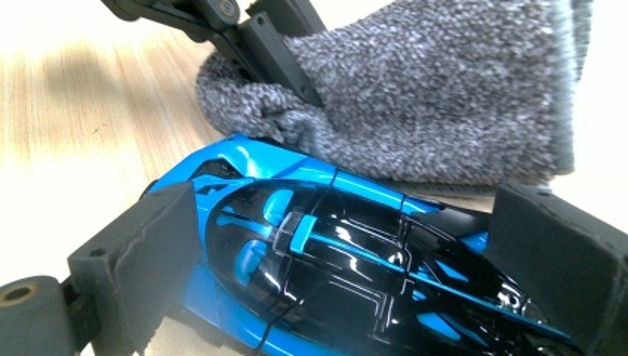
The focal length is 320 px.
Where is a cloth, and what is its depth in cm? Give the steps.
Position in the image: (445, 89)
Opposite edges: (199, 92), (572, 92)
Size in the image = 572 - 199 = 373 px
Real size ~ 12.5 cm
Depth = focal length * real size / size in the image = 320 * 12.5 / 373 = 10.7 cm
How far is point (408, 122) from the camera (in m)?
0.114
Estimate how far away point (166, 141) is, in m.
0.147
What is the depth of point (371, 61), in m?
0.111
